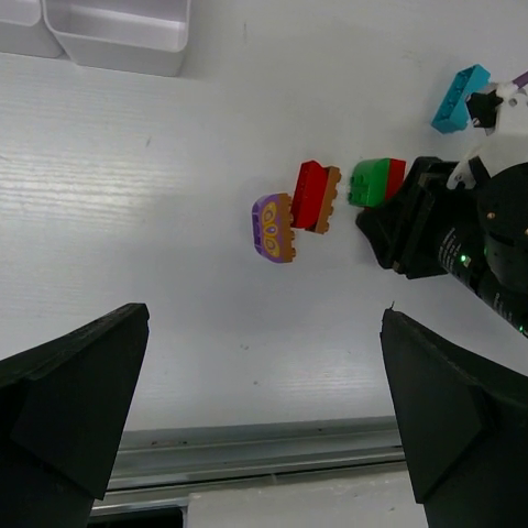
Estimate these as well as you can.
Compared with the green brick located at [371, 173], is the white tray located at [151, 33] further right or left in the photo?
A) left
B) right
A) left

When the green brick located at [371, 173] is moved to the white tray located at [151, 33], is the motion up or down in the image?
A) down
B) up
B) up

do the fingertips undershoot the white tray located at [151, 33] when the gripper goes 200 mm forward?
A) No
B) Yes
B) Yes

